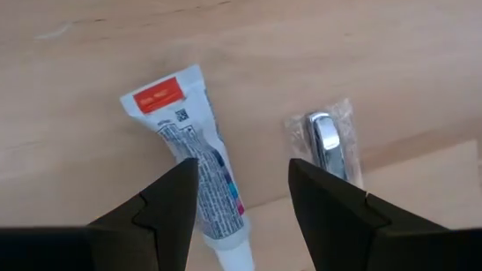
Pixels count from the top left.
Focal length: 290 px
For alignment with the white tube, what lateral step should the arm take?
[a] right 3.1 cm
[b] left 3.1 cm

[b] left 3.1 cm

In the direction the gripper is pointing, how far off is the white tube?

1.7 cm

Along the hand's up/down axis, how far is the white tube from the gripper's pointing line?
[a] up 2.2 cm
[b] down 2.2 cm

[a] up 2.2 cm

